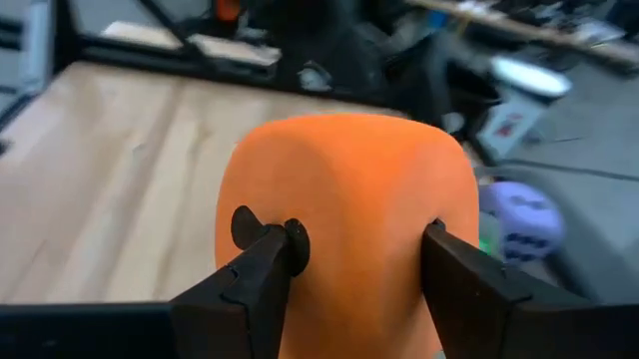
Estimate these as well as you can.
**Question:** What's the depth to the spot at column 608, row 106? A rough figure will do.
**Answer:** It's roughly 3646 millimeters from the lens.

**Question:** Give the 3D distance separating the spot at column 294, row 275 and the spot at column 159, row 38. A rough figure will do.
**Answer:** Somewhere around 685 millimeters.

**Question:** Quick one: the spot at column 603, row 257 or the spot at column 268, row 60, which is farther out from the camera?
**Answer:** I think the spot at column 268, row 60.

**Question:** Estimate the distance from the camera to the spot at column 294, row 275. A rough figure will do.
**Answer:** That's 95 millimeters.

**Question:** farther from camera: the spot at column 177, row 262 or the spot at column 159, row 38?
**Answer:** The spot at column 159, row 38 sits farther back.

